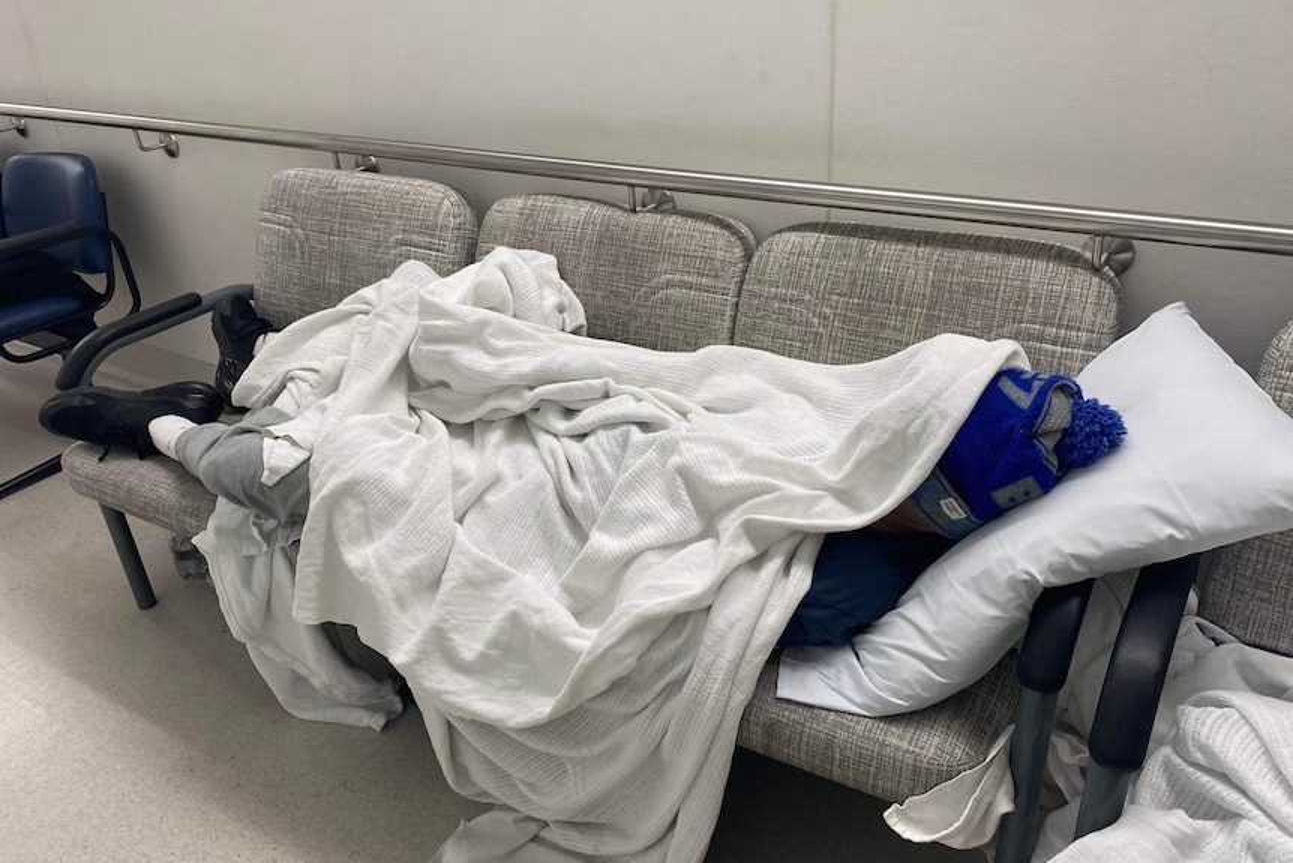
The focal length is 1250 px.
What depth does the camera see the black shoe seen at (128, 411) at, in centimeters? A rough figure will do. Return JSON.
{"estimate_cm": 200}
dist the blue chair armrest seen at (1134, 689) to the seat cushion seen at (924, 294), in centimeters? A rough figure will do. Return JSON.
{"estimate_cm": 65}
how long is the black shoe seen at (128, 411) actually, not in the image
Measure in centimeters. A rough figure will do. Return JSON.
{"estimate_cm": 29}
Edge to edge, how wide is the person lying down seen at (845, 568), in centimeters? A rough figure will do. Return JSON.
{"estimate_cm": 41}
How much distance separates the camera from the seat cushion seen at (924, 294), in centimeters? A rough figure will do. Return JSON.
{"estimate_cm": 171}
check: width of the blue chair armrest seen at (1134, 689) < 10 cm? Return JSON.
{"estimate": true}
